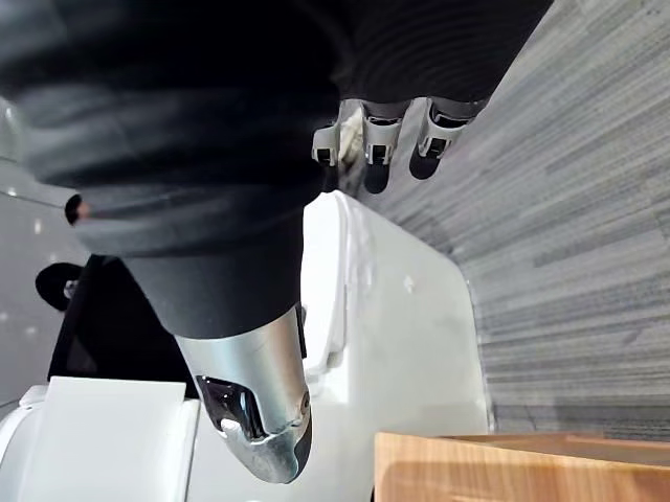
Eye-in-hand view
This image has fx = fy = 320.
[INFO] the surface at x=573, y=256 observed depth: 64.0 cm.
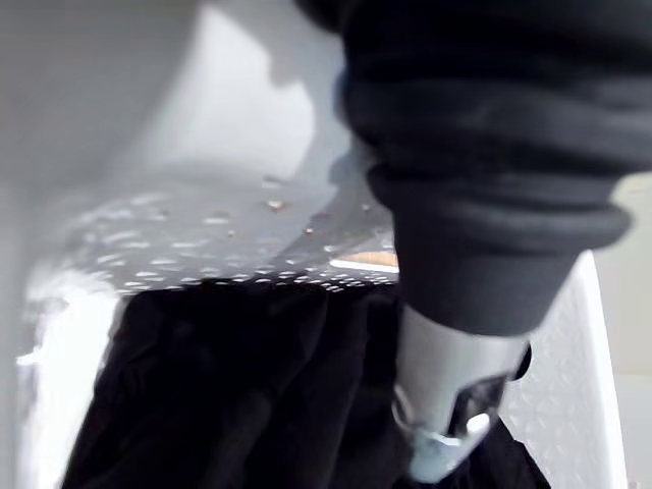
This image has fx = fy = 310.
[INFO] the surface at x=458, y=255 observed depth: 6.1 cm.
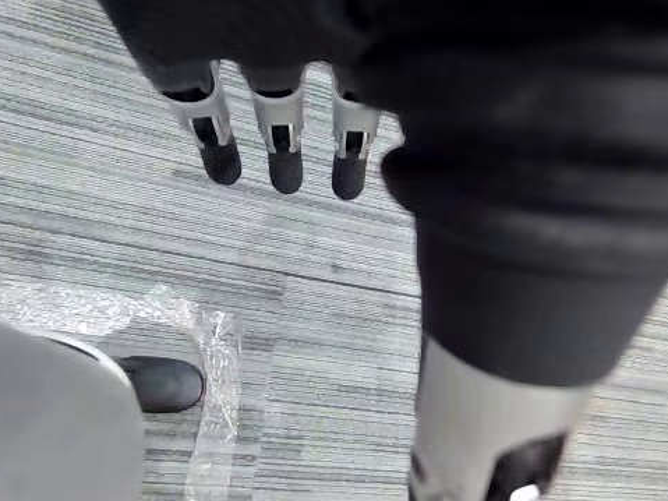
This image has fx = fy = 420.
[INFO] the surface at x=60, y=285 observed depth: 55.7 cm.
